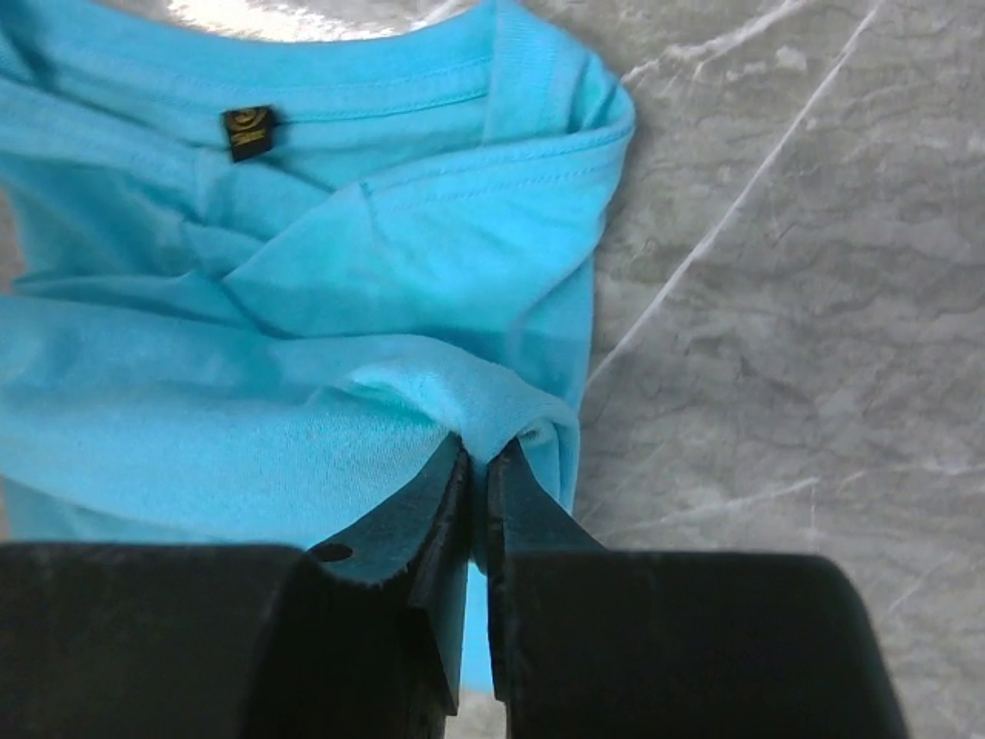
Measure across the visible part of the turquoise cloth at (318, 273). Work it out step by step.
True size: about 18.7 cm
Endpoints: (26, 273), (591, 273)
Apparent size = 591 - 26 = 565 px
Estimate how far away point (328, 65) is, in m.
0.177
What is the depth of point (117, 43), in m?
0.182
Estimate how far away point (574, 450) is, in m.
0.169
